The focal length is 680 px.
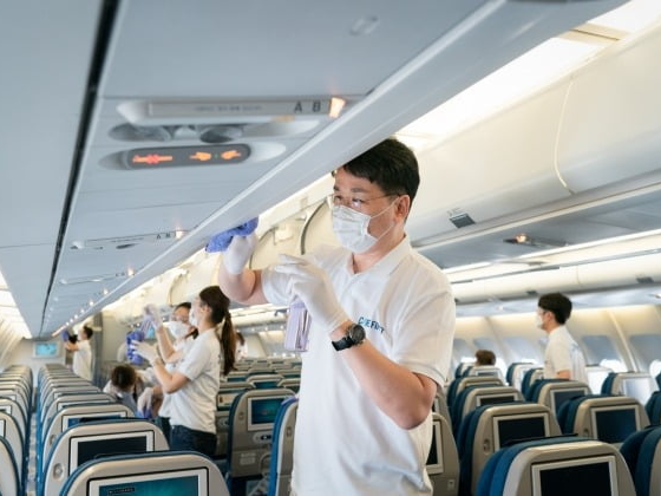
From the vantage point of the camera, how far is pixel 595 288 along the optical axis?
8.85 metres

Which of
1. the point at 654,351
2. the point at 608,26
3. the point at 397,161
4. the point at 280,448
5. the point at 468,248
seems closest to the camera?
the point at 397,161

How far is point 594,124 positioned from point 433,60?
8.85 feet

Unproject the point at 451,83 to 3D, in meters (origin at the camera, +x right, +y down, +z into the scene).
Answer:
(0.26, -0.36, 1.46)

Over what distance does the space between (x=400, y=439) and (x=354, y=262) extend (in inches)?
26.7

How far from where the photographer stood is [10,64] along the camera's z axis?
1335 millimetres

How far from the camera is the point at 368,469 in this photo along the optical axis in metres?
2.10

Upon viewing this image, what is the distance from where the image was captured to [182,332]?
7.50 metres

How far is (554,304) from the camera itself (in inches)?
276

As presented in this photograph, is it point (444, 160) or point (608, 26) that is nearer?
point (608, 26)

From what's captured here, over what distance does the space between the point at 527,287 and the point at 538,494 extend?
759 cm

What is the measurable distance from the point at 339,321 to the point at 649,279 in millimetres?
7037

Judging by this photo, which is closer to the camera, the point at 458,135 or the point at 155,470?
the point at 155,470

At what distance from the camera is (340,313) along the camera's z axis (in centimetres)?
205

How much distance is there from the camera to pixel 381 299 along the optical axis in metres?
2.23

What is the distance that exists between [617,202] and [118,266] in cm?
355

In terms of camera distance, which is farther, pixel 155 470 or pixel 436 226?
pixel 436 226

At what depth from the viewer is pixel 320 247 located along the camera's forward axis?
271cm

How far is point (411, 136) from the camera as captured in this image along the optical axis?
5.87 metres

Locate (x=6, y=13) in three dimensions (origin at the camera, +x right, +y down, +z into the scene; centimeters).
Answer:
(-53, -38, 112)

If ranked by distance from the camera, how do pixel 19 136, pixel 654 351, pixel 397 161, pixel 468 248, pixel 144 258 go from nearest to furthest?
pixel 19 136
pixel 397 161
pixel 144 258
pixel 468 248
pixel 654 351

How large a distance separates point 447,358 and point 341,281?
0.51 metres

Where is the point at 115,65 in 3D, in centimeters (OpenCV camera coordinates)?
(-40, -34, 128)
